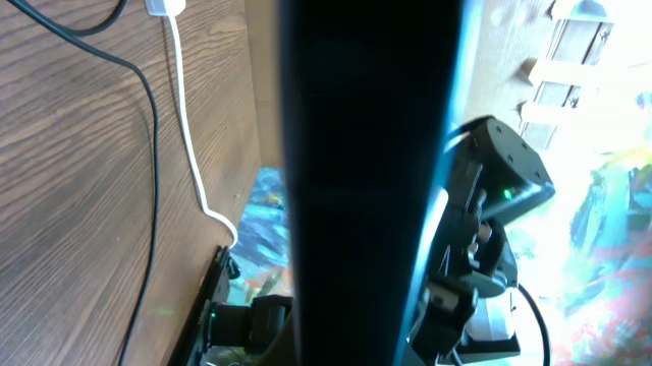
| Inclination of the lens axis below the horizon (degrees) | 1 degree |
